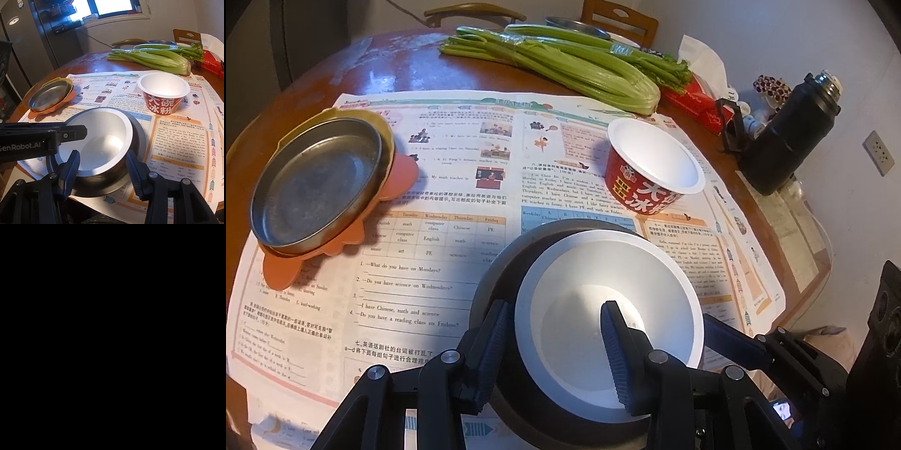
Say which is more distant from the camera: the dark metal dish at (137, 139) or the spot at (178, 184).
the dark metal dish at (137, 139)
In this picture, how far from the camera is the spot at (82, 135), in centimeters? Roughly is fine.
14 centimetres
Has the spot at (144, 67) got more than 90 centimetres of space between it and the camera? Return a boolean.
false
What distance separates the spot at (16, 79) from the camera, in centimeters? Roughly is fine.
112 centimetres
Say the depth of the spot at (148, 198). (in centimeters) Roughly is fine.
6 centimetres
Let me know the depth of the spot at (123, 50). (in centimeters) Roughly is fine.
48 centimetres
